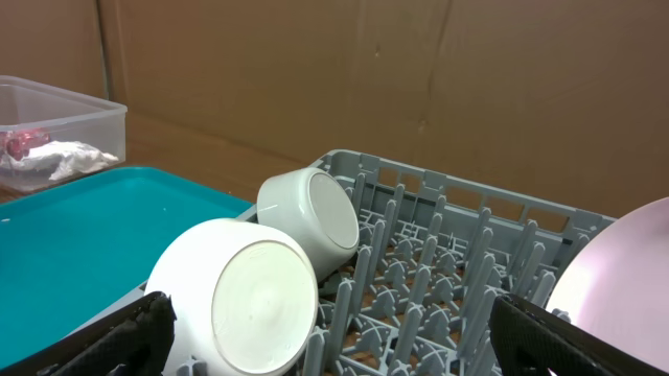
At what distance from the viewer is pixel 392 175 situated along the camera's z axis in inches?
19.54

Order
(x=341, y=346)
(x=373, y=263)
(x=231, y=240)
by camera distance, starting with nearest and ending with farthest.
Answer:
(x=231, y=240), (x=341, y=346), (x=373, y=263)

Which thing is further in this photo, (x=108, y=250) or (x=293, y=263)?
(x=108, y=250)

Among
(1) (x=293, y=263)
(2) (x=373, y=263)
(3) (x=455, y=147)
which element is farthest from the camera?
(3) (x=455, y=147)

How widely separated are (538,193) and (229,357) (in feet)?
1.76

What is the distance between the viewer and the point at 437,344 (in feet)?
1.05

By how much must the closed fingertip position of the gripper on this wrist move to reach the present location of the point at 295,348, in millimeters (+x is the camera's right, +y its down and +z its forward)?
(-23, 69, 121)

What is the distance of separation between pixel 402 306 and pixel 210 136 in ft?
2.03

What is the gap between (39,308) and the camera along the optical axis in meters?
0.30

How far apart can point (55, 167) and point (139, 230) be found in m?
0.19

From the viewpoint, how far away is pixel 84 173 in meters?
0.53

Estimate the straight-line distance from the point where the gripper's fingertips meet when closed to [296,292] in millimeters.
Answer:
143

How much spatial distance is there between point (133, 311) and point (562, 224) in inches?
19.54

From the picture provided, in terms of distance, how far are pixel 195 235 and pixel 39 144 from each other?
39.1cm

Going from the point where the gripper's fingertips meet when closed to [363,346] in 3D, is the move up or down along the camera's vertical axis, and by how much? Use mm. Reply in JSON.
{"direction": "down", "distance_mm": 106}

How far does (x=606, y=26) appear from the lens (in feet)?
1.46

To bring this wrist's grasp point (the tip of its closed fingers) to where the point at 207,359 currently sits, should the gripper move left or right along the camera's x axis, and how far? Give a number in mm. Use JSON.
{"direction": "left", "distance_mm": 67}

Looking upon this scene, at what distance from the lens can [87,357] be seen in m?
0.06

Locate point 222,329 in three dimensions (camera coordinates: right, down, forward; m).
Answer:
(-0.061, 0.080, 0.188)

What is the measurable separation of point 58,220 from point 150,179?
0.15m

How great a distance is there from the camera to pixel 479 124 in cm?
54.9

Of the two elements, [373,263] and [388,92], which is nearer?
[373,263]

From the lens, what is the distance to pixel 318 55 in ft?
2.07

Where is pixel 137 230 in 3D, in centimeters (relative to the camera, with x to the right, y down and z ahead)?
(-24.4, 5.5, 42.3)

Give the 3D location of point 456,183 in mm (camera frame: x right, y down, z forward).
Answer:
(169, -4, 460)

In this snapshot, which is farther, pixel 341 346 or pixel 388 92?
pixel 388 92

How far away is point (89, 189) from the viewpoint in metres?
0.49
